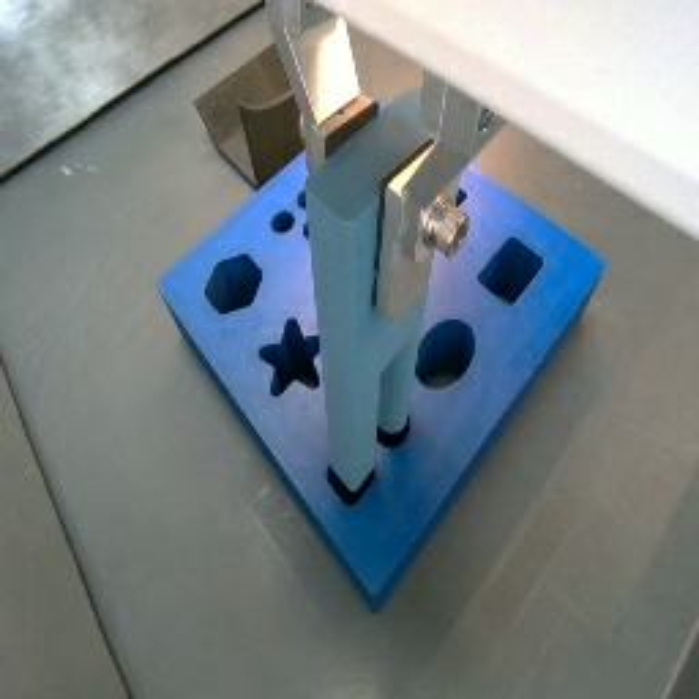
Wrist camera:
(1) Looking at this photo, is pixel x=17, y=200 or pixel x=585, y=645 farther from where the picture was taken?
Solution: pixel x=17, y=200
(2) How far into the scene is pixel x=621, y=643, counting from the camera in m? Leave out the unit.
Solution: 0.242
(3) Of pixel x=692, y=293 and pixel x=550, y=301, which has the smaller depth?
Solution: pixel x=550, y=301
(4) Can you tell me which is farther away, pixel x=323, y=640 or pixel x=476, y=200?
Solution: pixel x=476, y=200
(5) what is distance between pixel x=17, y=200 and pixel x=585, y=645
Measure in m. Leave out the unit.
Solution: 0.584
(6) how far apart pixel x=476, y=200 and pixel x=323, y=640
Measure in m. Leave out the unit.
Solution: 0.254
